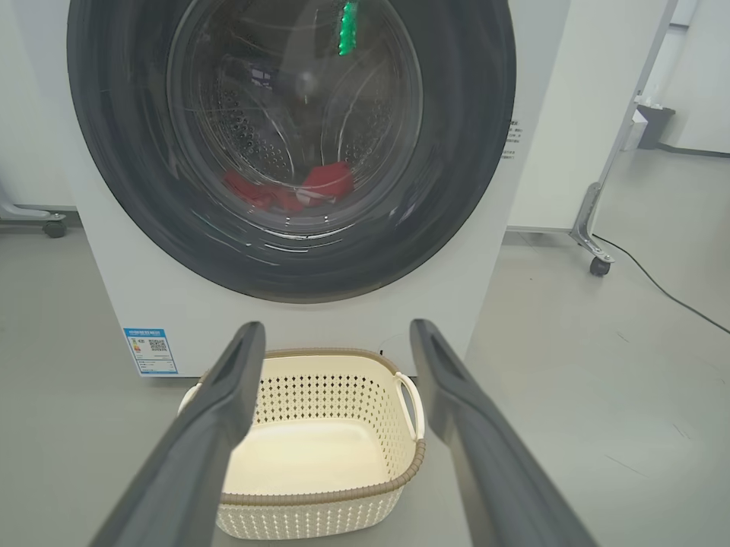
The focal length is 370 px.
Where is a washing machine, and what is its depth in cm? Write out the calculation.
Location: (295, 134)
Edge pixels: (71, 188), (515, 188)
Size in the image = 515 - 71 = 444 px
True size ≈ 55.0 cm
Depth = focal length * true size / size in the image = 370 * 55.0 / 444 = 45.8 cm
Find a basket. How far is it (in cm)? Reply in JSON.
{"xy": [325, 460], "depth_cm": 53.5}
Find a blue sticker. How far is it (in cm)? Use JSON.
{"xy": [146, 339], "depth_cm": 57.3}
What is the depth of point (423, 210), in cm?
44.6
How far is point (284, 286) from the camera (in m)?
0.478
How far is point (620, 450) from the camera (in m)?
0.577
